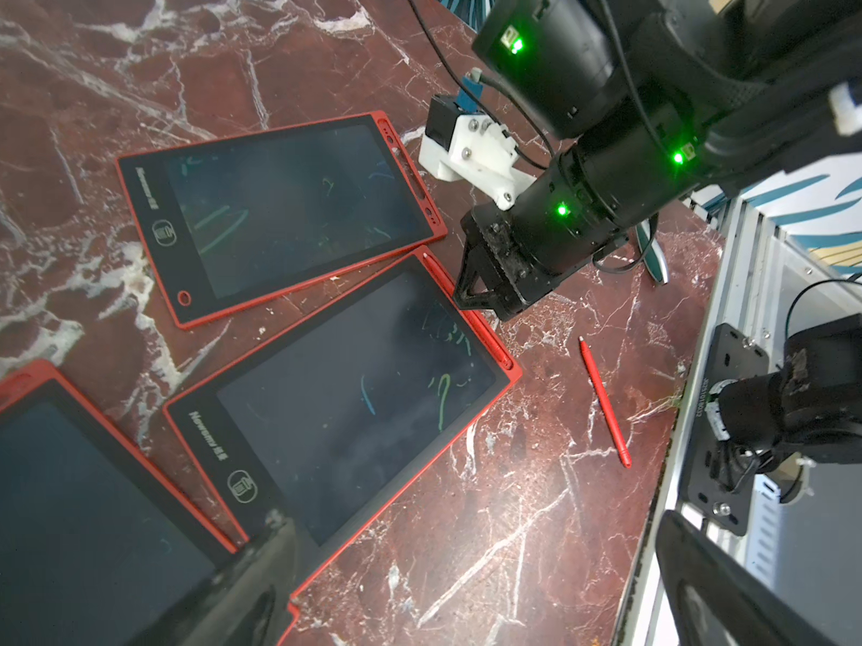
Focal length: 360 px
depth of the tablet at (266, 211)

Approx. 0.301 m

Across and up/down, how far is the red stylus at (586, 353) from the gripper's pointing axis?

Right by 0.108 m, down by 0.097 m

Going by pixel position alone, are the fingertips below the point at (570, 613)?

No

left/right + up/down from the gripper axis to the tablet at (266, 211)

Left by 0.173 m, up by 0.028 m

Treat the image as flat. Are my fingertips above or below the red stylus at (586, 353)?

Below

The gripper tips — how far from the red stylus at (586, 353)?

Approx. 0.280 m

